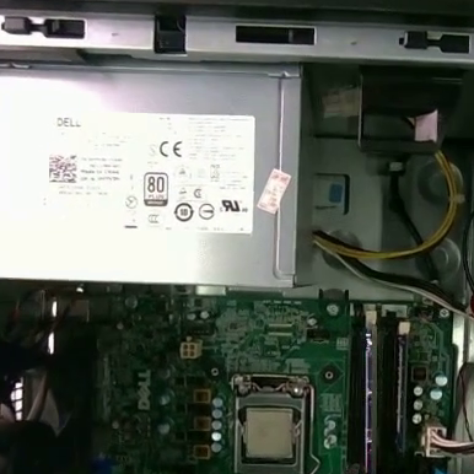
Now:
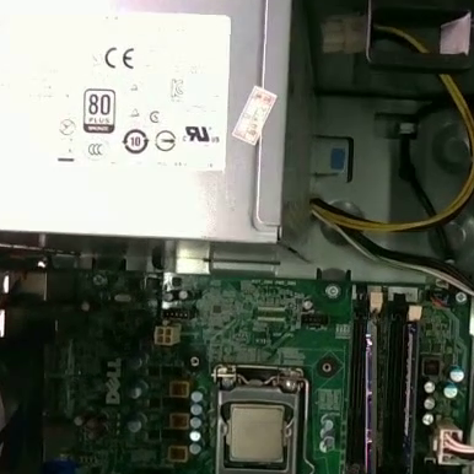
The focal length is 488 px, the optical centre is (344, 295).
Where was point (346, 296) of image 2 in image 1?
[345, 313]
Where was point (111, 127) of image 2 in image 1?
[165, 201]
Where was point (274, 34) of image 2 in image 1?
[288, 129]
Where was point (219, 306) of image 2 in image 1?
[235, 323]
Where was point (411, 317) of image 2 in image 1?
[401, 331]
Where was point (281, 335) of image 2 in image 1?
[289, 348]
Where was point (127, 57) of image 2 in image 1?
[176, 148]
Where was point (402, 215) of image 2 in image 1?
[392, 240]
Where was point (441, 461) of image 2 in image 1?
[428, 454]
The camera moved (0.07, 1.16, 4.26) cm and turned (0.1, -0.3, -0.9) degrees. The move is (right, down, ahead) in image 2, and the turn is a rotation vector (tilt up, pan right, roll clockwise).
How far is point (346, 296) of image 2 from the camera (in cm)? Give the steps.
Same point in image 1: (345, 313)
Lens distortion: small
With the camera's turn undone = (345, 313) rotated by (-0.1, 0.3, 0.9) degrees = (347, 314)
Disparity in y = 314 - 296 = 18 px
Pixels from centre = 314 - 295 = 19 px
Depth = (focal length * move down - pixels from centre * move ahead) / disparity = (488 * 1.16 - 19 * 4.26) / 18 = (566.08 - 80.94) / 18 = 485.14 / 18 = 27.0 cm
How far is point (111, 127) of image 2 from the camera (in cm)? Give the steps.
Same point in image 1: (165, 201)
Lens distortion: small
With the camera's turn undone = (165, 201) rotated by (-0.1, 0.3, 0.9) degrees = (169, 199)
Disparity in y = 199 - 127 = 72 px
Pixels from centre = 199 - 295 = -96 px
Depth = (focal length * move down - pixels from centre * move ahead) / disparity = (488 * 1.16 - (-96) * 4.26) / 72 = (566.08 - (-408.96)) / 72 = 975.04 / 72 = 13.5 cm
